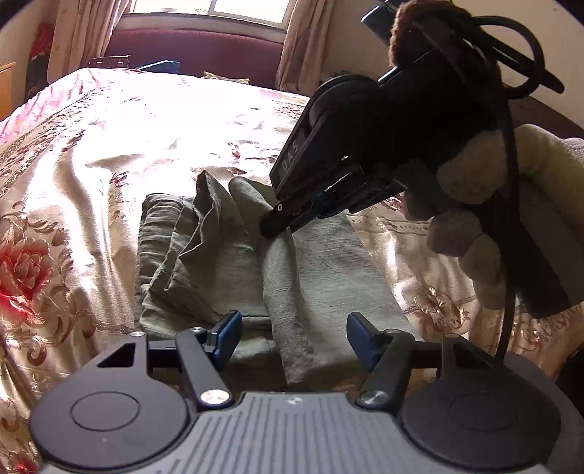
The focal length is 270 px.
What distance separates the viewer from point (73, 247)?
193 mm

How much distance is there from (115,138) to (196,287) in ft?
1.207

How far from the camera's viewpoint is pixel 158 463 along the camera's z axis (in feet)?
0.117

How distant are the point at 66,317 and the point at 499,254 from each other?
11.03 inches

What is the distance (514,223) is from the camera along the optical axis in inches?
3.41

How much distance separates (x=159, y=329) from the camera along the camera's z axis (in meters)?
0.149

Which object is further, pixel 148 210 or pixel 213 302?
pixel 148 210

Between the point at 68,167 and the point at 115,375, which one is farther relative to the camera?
the point at 68,167

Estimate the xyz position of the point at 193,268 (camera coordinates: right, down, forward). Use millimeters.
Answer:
(-69, 11, 181)

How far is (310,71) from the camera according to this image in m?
1.808

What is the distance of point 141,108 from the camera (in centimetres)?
49.8

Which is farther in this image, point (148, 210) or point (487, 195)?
point (148, 210)

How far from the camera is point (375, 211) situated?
417 mm

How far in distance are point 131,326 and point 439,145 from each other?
0.231 metres

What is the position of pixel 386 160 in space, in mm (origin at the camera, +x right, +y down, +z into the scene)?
(48, -47, 129)

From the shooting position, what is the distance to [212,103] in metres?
0.652

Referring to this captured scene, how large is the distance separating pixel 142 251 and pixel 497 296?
0.779ft

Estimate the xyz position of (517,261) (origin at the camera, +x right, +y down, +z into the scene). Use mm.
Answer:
(98, 4, 89)

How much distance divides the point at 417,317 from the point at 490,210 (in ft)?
0.662

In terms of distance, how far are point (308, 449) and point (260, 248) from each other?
17.4cm

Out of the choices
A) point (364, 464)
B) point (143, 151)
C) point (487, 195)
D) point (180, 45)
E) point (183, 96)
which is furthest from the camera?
point (180, 45)

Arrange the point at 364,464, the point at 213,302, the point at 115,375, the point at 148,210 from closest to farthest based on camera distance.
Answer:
the point at 364,464
the point at 115,375
the point at 213,302
the point at 148,210

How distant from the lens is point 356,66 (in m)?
1.878
